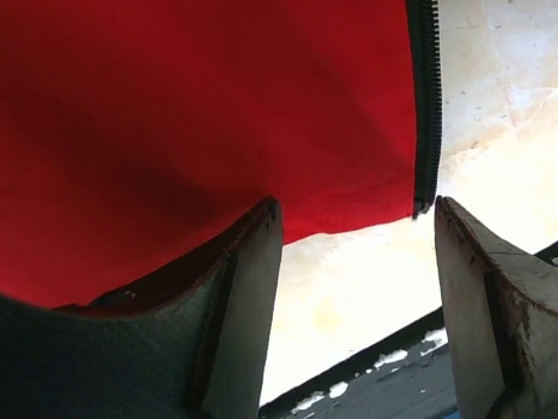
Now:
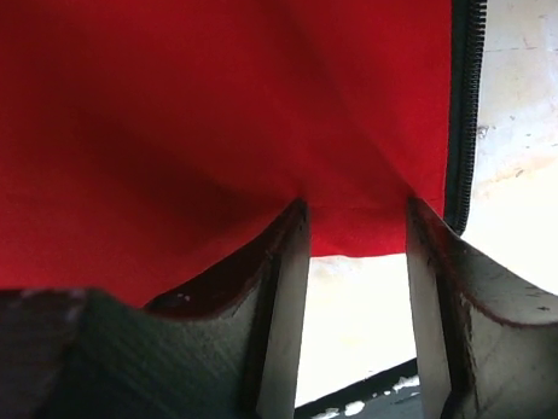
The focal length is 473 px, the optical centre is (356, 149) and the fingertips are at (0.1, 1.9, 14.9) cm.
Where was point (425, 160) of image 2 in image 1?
[394, 144]
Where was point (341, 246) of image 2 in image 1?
[320, 226]
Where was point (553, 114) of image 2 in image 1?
[500, 87]
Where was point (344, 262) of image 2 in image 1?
[319, 243]
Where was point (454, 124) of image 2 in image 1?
[420, 109]
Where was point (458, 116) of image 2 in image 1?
[423, 101]
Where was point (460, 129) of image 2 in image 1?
[426, 114]
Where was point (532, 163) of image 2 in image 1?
[484, 135]
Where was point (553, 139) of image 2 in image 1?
[502, 111]
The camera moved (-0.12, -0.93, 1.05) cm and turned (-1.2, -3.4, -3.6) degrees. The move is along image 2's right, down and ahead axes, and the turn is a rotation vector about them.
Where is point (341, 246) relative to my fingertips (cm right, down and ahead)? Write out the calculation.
Match in image 1: (320, 226)
Lens distortion: small
Corrected for the turn = (320, 226) rotated by (1.2, 3.4, 3.6) degrees = (344, 214)
Parallax in y = 214 - 246 = -32 px
Pixels from centre = 214 - 149 = 65 px
Depth = (focal length * move down - pixels from centre * move ahead) / parallax = (473 * (-0.93) - 65 * 1.05) / (-32) = (-439.89 - 68.25) / (-32) = -508.14 / (-32) = 15.9 cm
Right of the camera = (x - centre x) * depth / focal length = (341 - 356) * 15.9 / 473 = -0.5 cm
Down from the camera = (y - centre y) * depth / focal length = (246 - 149) * 15.9 / 473 = 3.3 cm
From the fingertips = (right, down, depth) - fingertips = (-0.5, 3.3, 15.9) - (0.1, 1.9, 14.9) = (-0.6, 1.4, 1.0) cm
Between the fingers? maybe
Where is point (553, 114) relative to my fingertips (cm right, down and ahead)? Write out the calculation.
Match in image 1: (500, 87)
Lens distortion: small
Corrected for the turn = (500, 87) rotated by (1.2, 3.4, 3.6) degrees = (536, 86)
Parallax in y = 86 - 114 = -28 px
Pixels from centre = 86 - 149 = -63 px
Depth = (focal length * move down - pixels from centre * move ahead) / parallax = (473 * (-0.93) - (-63) * 1.05) / (-28) = (-439.89 - (-66.15)) / (-28) = -373.74 / (-28) = 13.3 cm
Right of the camera = (x - centre x) * depth / focal length = (553 - 356) * 13.3 / 473 = 5.5 cm
Down from the camera = (y - centre y) * depth / focal length = (114 - 149) * 13.3 / 473 = -1.0 cm
From the fingertips = (right, down, depth) - fingertips = (5.5, -1.0, 13.3) - (0.1, 1.9, 14.9) = (5.4, -2.9, -1.6) cm
Between the fingers? no
